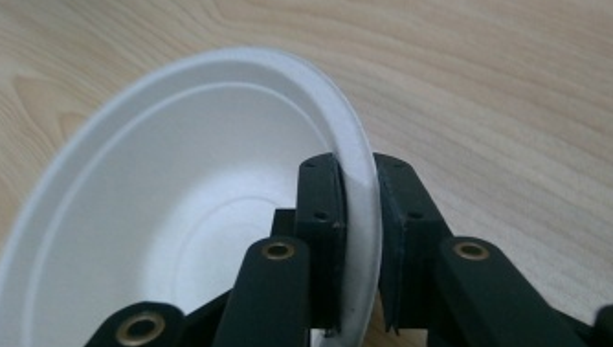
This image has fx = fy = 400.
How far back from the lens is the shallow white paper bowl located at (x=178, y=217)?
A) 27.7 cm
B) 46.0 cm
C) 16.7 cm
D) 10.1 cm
C) 16.7 cm
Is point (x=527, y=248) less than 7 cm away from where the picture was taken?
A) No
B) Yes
A) No
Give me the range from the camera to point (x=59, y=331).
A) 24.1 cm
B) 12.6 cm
B) 12.6 cm
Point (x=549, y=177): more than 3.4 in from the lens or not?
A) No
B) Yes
B) Yes
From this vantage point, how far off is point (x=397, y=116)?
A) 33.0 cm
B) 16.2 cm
B) 16.2 cm
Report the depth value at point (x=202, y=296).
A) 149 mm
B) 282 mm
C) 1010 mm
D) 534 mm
A) 149 mm
